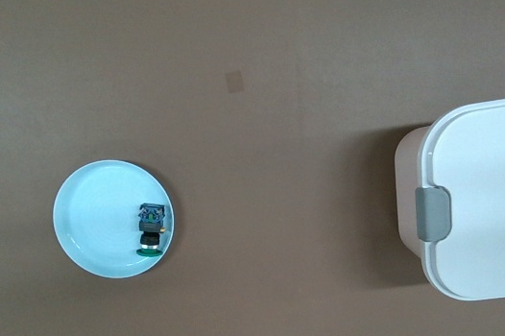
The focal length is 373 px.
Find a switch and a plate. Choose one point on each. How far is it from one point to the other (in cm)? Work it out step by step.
Switch: pixel (152, 230), depth ≈ 55.6 cm
Plate: pixel (96, 211), depth ≈ 58.1 cm
Offset across the image ≈ 9.7 cm
Depth offset = 58.1 − 55.6 = 2.5 cm
Distance = √(offset across the image² + depth offset²) = √(9.7² + 2.5²) = 10.0 cm
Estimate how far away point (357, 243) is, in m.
0.59
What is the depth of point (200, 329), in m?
0.62
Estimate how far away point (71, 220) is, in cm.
58.1
